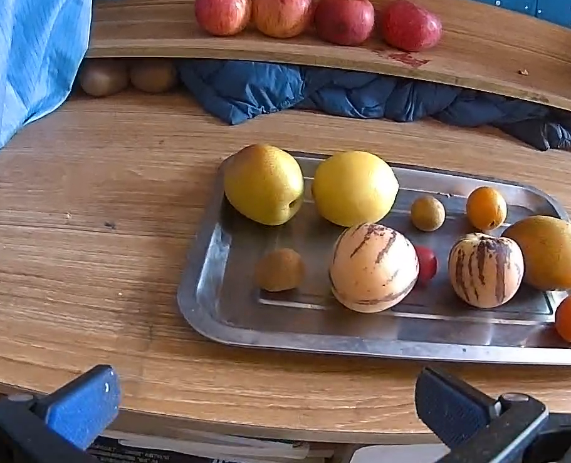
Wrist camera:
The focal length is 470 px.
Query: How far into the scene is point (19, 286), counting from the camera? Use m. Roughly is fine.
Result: 0.27 meters
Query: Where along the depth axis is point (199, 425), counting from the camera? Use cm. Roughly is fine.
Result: 22 centimeters
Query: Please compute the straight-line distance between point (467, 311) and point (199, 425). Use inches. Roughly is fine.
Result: 7 inches
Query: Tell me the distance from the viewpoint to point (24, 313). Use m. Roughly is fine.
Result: 0.25 meters
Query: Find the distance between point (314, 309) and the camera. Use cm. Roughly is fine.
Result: 28 centimeters
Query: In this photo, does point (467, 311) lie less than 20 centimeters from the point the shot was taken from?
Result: nope
